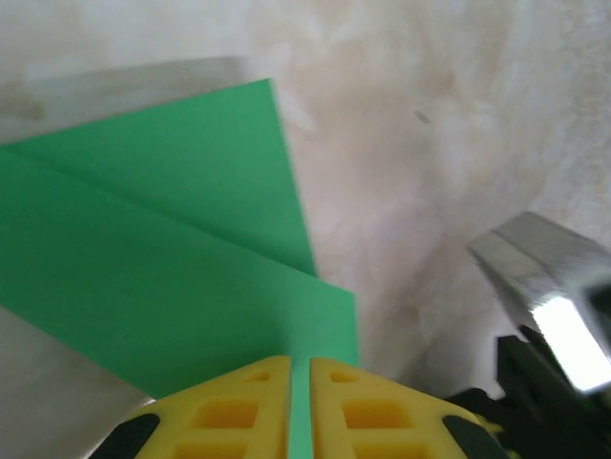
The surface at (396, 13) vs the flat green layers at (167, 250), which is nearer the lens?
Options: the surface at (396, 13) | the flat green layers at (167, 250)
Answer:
the flat green layers at (167, 250)
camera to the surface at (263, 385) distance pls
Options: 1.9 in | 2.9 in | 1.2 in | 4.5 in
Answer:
2.9 in
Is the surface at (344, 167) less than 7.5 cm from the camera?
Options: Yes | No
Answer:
No
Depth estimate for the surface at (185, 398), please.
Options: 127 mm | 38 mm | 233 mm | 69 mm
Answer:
69 mm
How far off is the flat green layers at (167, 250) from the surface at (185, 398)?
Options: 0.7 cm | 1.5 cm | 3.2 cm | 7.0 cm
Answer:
3.2 cm
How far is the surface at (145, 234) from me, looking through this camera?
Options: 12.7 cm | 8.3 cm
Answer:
8.3 cm
